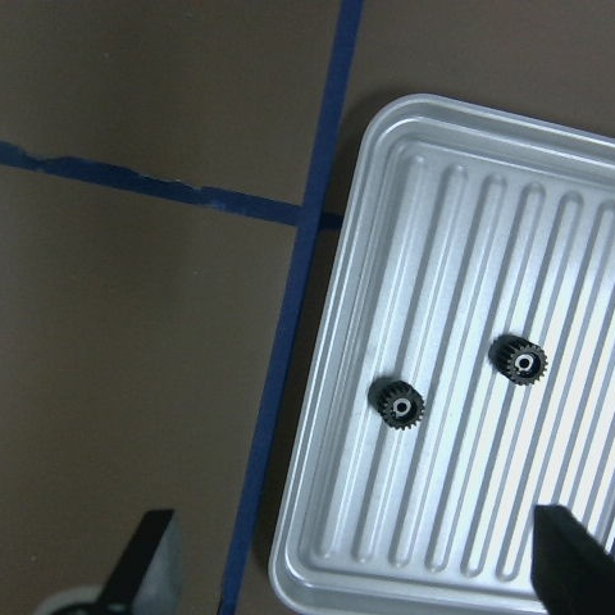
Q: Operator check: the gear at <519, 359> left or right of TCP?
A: right
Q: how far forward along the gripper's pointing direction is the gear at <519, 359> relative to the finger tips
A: 0.133 meters
